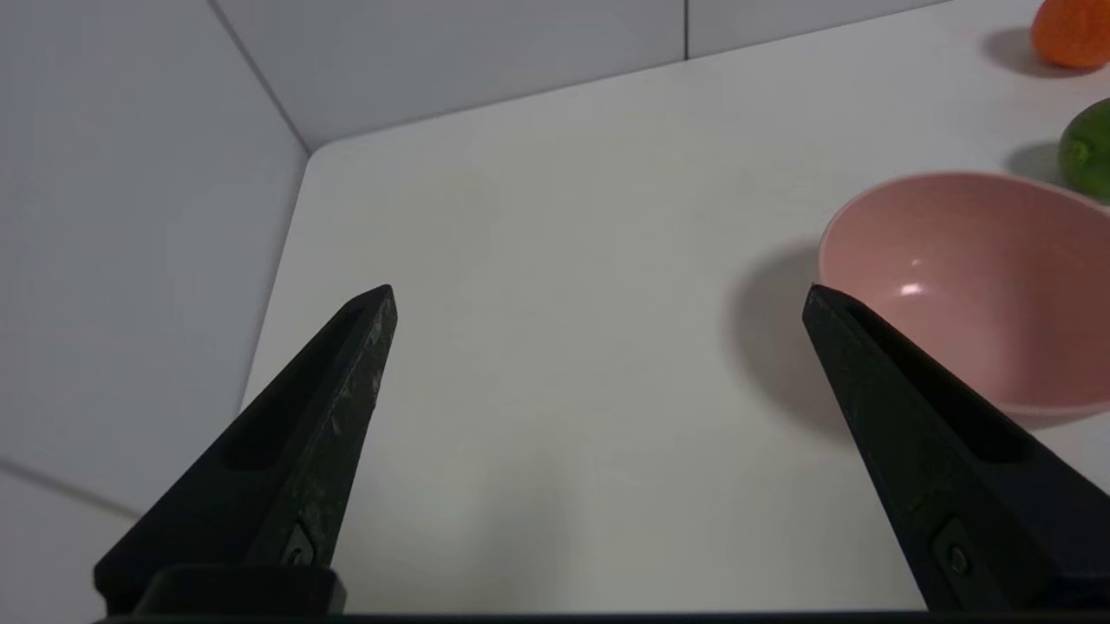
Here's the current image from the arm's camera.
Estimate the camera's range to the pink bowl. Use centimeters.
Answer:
about 31.1 cm
